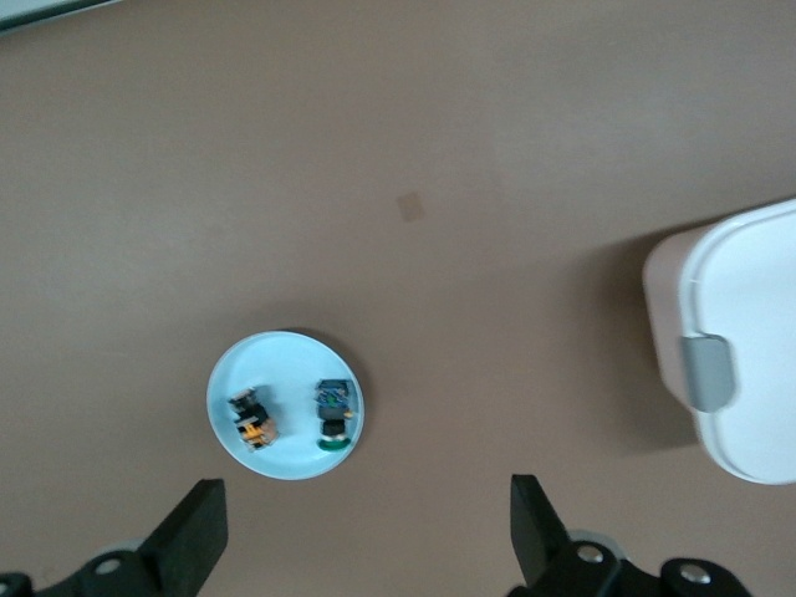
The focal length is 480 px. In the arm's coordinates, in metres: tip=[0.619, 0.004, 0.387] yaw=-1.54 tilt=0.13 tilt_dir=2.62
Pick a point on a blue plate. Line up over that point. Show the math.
Blue plate: pixel (282, 363)
Spot straight below the gripper: (415, 291)
Error right in the image ≈ -0.159 m
Error up in the image ≈ -0.084 m
Image right, in the arm's axes = (cos(yaw), sin(yaw)) = (cos(-1.54), sin(-1.54)) = (0.031, -1.000)
Image up, in the arm's axes = (-sin(yaw), cos(yaw)) = (1.000, 0.031)
Move = error right × image right + error up × image up = -0.159 × (0.031, -1.000) + (-0.084) × (1.000, 0.031) = (-0.089, 0.156) m
New position = tip + move = (0.619, 0.004) + (-0.089, 0.156) = (0.530, 0.160) m
Length of the move = √((-0.089)² + 0.156²) = 0.180 m
Lined up to begin with (within 0.02 m)? 0.180 ≥ 0.02, so no
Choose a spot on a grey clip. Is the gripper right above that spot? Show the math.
Grey clip: pixel (705, 353)
Spot straight below the gripper: (415, 291)
Error right in the image ≈ 0.242 m
Error up in the image ≈ -0.028 m
Image right, in the arm's axes = (cos(yaw), sin(yaw)) = (cos(-1.54), sin(-1.54)) = (0.031, -1.000)
Image up, in the arm's axes = (-sin(yaw), cos(yaw)) = (1.000, 0.031)
Move = error right × image right + error up × image up = 0.242 × (0.031, -1.000) + (-0.028) × (1.000, 0.031) = (-0.020, -0.243) m
New position = tip + move = (0.619, 0.004) + (-0.020, -0.243) = (0.599, -0.239) m
Length of the move = √((-0.020)² + (-0.243)²) = 0.244 m
Lined up (within 0.02 m)? 0.244 ≥ 0.02, so no
